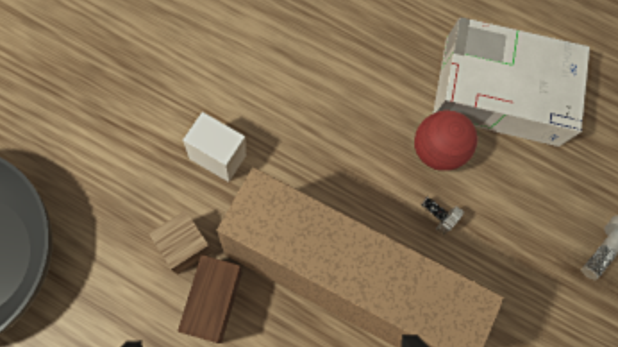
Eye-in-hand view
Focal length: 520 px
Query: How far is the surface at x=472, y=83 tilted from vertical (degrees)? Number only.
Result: 90
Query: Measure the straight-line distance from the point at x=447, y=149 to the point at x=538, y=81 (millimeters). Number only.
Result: 123
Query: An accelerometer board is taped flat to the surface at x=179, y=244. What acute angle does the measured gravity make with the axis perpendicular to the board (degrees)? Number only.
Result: 0
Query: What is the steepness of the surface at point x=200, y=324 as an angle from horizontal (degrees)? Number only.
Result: 0
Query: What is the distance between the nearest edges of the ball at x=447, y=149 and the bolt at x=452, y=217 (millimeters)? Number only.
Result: 26
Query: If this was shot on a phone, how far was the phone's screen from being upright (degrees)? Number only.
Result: 71
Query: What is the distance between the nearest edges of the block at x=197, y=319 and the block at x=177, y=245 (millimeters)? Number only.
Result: 7
